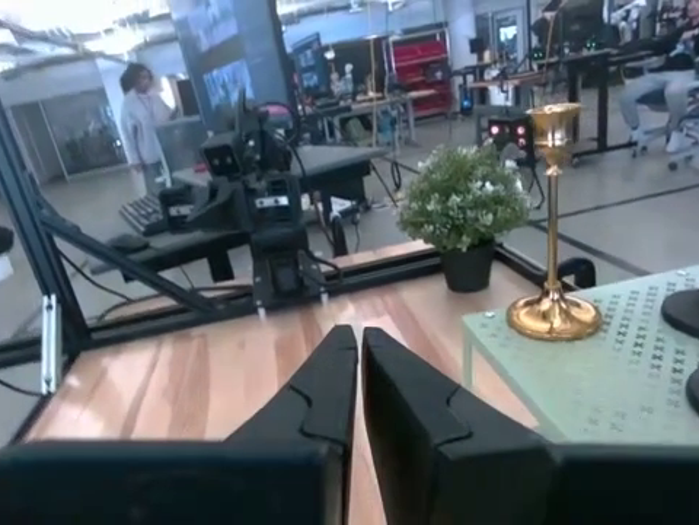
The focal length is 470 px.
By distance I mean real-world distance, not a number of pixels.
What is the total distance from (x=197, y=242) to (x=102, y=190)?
341.4 centimetres

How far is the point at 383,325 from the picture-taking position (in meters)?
0.671

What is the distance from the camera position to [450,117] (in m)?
4.794

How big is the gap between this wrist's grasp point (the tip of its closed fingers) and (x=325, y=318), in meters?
0.614

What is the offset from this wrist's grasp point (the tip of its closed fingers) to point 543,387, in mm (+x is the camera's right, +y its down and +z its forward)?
(118, 58, 194)

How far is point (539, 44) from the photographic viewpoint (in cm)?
433.6

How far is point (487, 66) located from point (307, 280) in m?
4.556

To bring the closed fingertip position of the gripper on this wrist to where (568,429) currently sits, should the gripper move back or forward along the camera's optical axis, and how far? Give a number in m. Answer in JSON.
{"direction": "forward", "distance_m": 0.157}

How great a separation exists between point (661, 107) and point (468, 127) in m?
1.554

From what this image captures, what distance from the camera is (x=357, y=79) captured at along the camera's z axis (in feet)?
14.610

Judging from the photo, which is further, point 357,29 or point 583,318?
point 357,29

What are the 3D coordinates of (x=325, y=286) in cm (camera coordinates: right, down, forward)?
(-4.1, 4.0, 78.3)

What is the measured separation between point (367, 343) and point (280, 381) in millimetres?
508

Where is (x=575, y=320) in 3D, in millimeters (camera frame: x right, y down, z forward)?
(162, 41, 353)

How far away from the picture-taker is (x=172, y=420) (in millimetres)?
535

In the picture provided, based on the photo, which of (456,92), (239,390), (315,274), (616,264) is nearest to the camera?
(239,390)

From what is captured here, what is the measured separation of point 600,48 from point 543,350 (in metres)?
4.655

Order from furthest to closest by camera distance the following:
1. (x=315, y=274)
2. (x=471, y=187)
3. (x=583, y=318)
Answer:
(x=315, y=274) > (x=471, y=187) > (x=583, y=318)

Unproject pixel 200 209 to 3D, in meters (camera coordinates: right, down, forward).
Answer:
(-0.186, -0.066, 0.578)

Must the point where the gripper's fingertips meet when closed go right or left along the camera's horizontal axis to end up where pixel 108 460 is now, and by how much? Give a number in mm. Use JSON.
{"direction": "left", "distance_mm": 19}

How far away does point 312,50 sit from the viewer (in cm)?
423.5

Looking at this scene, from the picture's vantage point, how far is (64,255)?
0.724 metres

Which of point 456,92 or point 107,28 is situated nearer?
point 107,28

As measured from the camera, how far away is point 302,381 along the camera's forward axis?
0.251 ft

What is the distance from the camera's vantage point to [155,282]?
2.380 ft

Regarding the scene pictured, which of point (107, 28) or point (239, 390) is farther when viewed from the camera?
point (107, 28)
